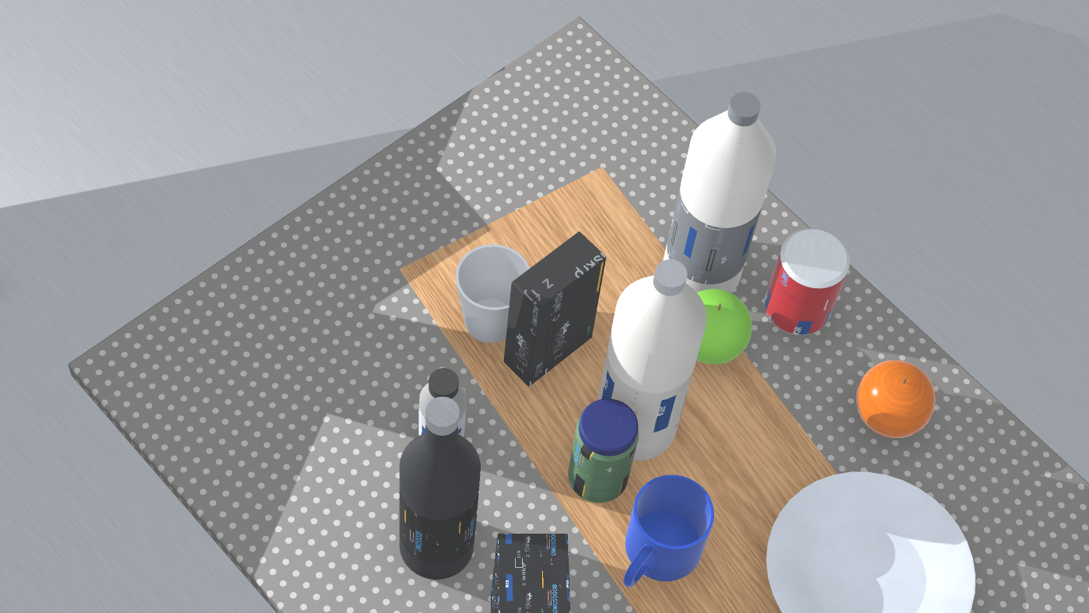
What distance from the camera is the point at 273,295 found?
2.10 meters

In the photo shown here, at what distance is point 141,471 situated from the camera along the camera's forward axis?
2895 mm

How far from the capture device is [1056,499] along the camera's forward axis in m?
2.04

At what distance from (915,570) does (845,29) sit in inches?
63.50

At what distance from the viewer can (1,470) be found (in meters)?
2.88

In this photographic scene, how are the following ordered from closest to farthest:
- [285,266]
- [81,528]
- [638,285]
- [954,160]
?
1. [638,285]
2. [285,266]
3. [81,528]
4. [954,160]

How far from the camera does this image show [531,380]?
2055mm

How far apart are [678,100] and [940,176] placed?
460 millimetres

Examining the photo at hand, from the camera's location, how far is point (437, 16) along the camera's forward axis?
335.5 cm

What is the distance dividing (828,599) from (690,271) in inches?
14.92

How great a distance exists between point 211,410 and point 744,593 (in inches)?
23.01

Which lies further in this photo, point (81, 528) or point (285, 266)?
point (81, 528)

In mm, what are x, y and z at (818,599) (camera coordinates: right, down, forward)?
(278, 297, 1960)

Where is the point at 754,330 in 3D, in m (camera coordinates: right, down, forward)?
(0.229, 0.026, 2.117)

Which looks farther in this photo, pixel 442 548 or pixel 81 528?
pixel 81 528

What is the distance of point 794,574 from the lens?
196.6 centimetres

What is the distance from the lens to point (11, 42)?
3.27 meters
